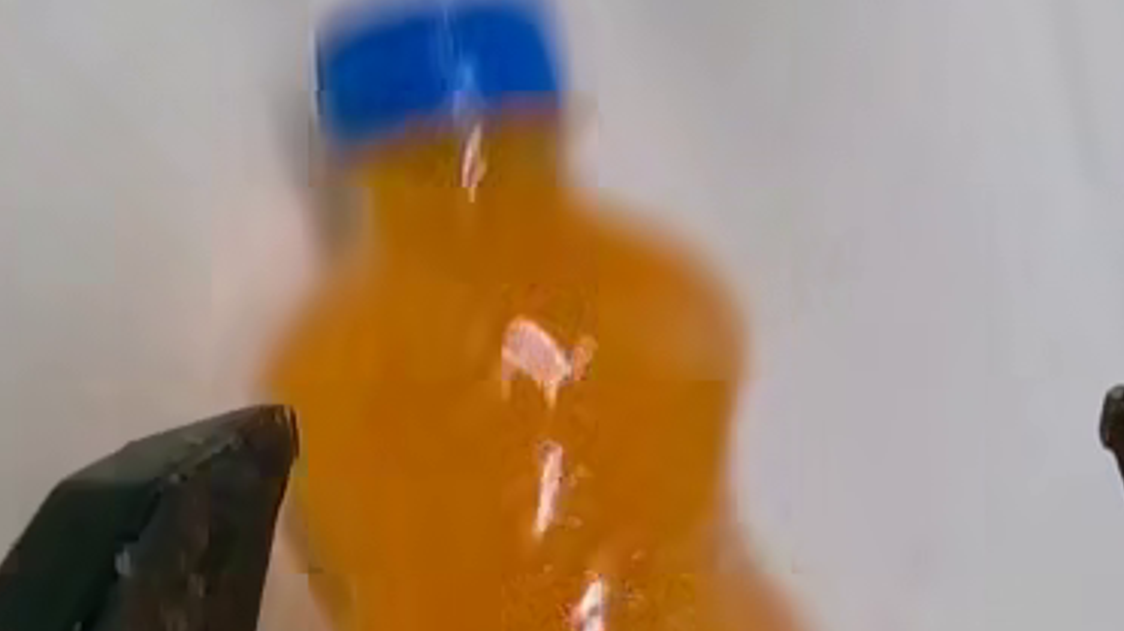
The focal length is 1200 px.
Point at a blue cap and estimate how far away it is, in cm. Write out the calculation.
Pixel: (448, 52)
Edge pixels: (318, 80), (555, 32)
Apparent size = √((555 - 318)² + (80 - 32)²) = 242 px
Real size ≈ 2.9 cm
Distance from the camera = focal length · real size / apparent size = 1200 · 2.9 / 242 = 14.4 cm
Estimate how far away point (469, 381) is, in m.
0.130
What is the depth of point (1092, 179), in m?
0.311
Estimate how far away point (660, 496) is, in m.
0.138
